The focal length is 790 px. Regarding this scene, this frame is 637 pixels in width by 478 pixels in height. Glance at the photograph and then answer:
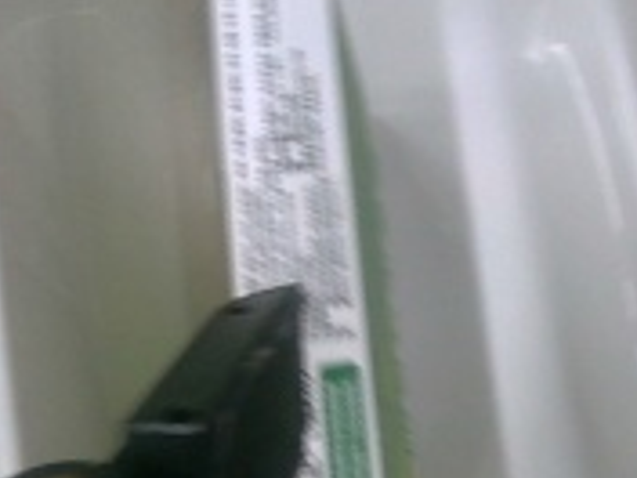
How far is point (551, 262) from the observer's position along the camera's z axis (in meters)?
0.26

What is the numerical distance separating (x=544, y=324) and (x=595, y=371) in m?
0.02

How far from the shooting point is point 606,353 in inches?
9.76

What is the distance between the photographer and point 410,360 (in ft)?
0.84

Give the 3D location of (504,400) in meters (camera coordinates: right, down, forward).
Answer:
(0.061, 0.053, 0.249)

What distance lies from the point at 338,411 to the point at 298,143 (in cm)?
5.2

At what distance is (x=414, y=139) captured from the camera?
10.92 inches

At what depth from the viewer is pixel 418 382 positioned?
0.26 m

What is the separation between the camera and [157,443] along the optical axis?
0.235ft

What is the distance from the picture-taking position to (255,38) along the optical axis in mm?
164

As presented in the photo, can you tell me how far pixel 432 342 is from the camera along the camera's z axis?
0.846ft

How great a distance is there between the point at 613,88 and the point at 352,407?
183mm

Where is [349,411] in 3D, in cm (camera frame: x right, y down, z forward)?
(0.6, 3.1, 14.1)

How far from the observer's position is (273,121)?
0.16 meters

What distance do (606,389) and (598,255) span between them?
45 millimetres

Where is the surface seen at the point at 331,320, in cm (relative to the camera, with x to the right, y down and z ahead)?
(0.3, 1.5, 14.7)
